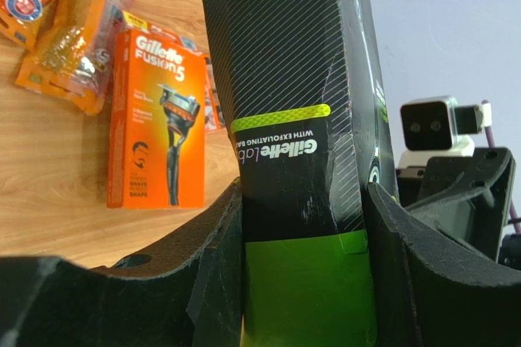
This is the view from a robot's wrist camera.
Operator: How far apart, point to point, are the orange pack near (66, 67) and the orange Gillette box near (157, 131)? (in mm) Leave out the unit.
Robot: 96
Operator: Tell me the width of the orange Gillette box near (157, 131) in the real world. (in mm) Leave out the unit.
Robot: 100
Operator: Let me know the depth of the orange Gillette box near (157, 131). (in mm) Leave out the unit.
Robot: 378
